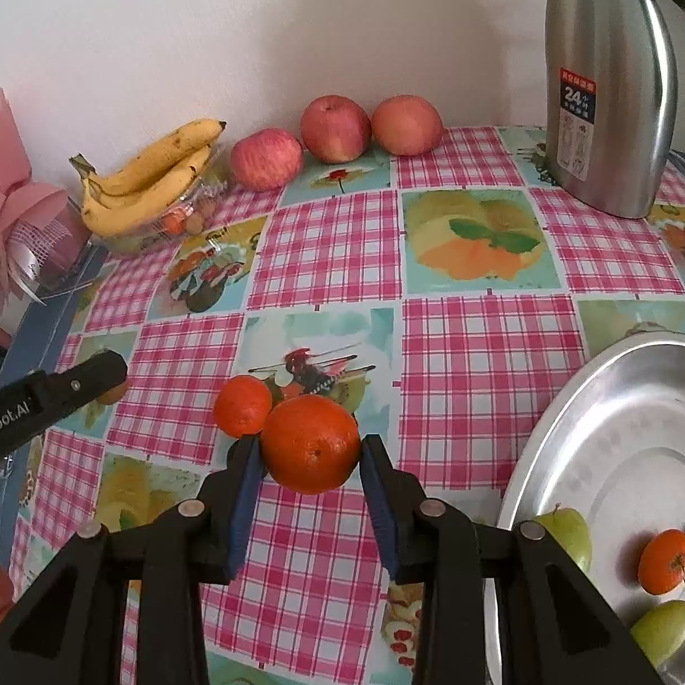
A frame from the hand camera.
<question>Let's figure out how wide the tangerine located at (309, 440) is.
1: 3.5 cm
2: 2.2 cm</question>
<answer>1: 3.5 cm</answer>
